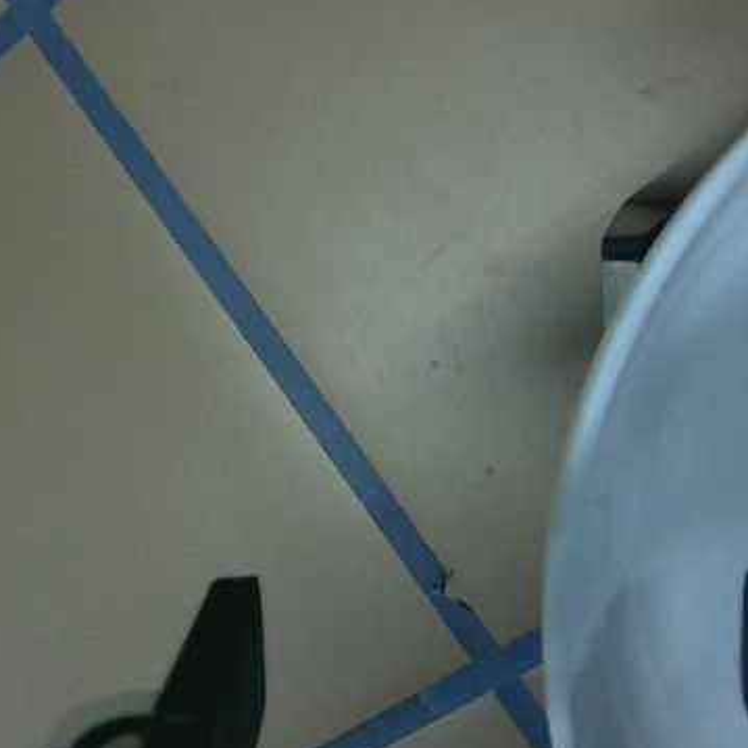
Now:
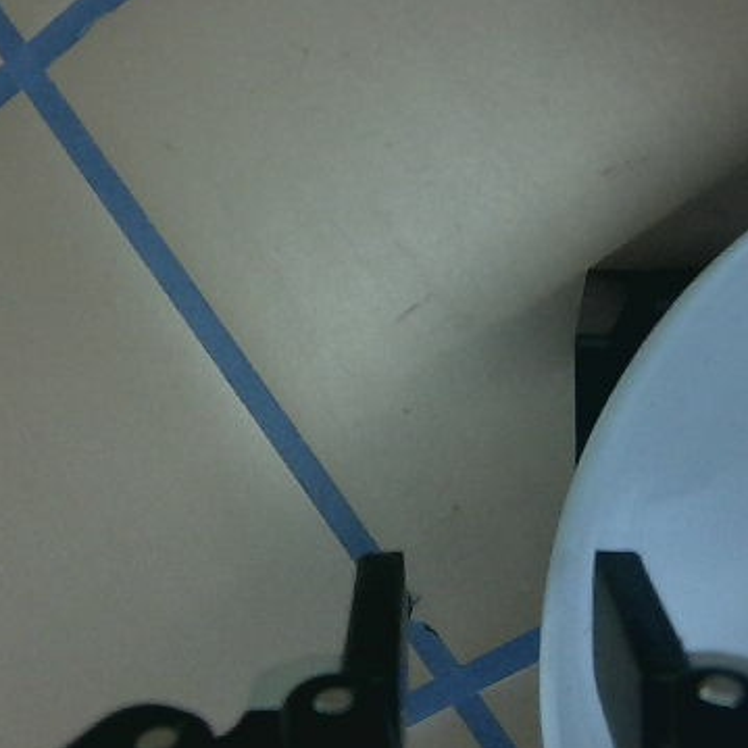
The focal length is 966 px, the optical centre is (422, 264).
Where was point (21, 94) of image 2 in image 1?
[26, 38]
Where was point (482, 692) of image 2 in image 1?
[523, 677]
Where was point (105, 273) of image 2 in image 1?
[114, 226]
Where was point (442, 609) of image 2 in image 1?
[478, 583]
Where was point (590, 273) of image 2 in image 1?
[626, 203]
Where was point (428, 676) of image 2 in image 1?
[465, 658]
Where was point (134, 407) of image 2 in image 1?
[147, 368]
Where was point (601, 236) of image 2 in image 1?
[641, 163]
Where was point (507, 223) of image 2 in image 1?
[537, 153]
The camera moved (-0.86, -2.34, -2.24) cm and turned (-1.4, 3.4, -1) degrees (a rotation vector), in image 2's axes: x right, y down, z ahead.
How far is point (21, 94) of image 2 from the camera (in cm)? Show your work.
Same point in image 1: (26, 38)
Lens distortion: small
Without the rotation = (26, 38) rotated by (1.4, -3.4, 1) degrees = (-41, -1)
Disparity in y = -1 - 94 = -95 px
Pixels from centre = -1 - 264 = -265 px
Depth = (focal length * move down - pixels from centre * move ahead) / disparity = (966 * (-2.34) - (-265) * (-2.24)) / (-95) = (-2260.44 - 593.6) / (-95) = -2854.04 / (-95) = 30.0 cm
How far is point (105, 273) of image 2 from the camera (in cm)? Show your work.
Same point in image 1: (114, 226)
Lens distortion: small
Without the rotation = (114, 226) rotated by (1.4, -3.4, 1) degrees = (50, 195)
Disparity in y = 195 - 273 = -78 px
Pixels from centre = 195 - 264 = -69 px
Depth = (focal length * move down - pixels from centre * move ahead) / disparity = (966 * (-2.34) - (-69) * (-2.24)) / (-78) = (-2260.44 - 154.56) / (-78) = -2415 / (-78) = 31.0 cm
